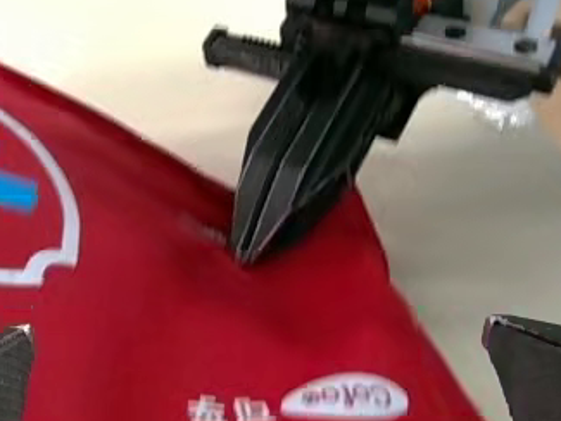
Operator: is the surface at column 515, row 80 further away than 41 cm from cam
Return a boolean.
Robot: false
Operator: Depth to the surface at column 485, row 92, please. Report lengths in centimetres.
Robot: approximately 20.7 cm
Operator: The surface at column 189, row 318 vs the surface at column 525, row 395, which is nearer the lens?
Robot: the surface at column 525, row 395
